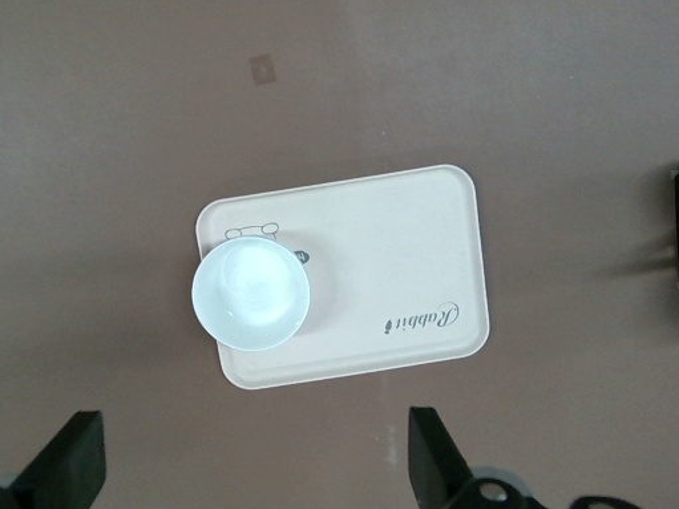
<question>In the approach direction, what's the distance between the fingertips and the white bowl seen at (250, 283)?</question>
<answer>0.394 meters.</answer>
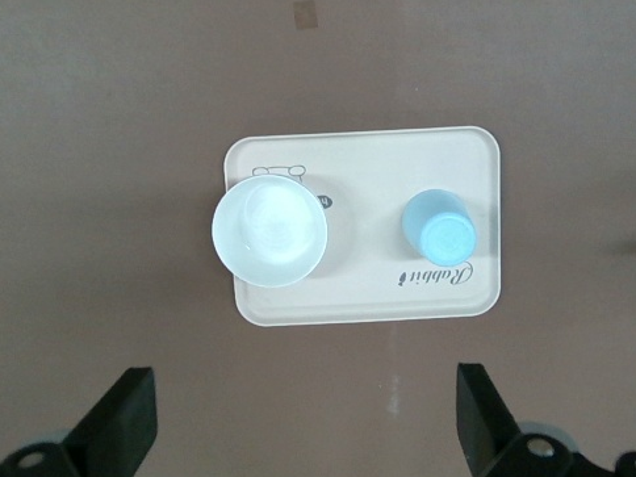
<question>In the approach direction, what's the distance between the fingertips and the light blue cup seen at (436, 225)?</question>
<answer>0.315 meters.</answer>
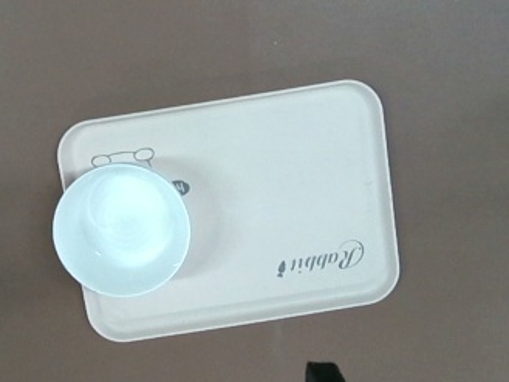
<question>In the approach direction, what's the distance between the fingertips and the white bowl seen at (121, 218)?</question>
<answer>0.394 meters.</answer>
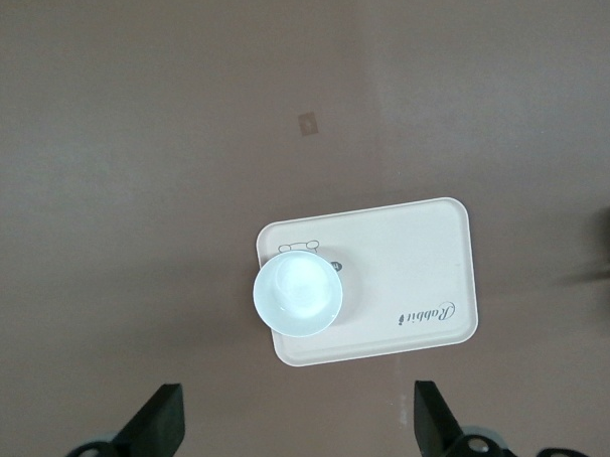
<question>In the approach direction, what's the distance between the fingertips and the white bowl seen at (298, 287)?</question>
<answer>0.394 meters.</answer>
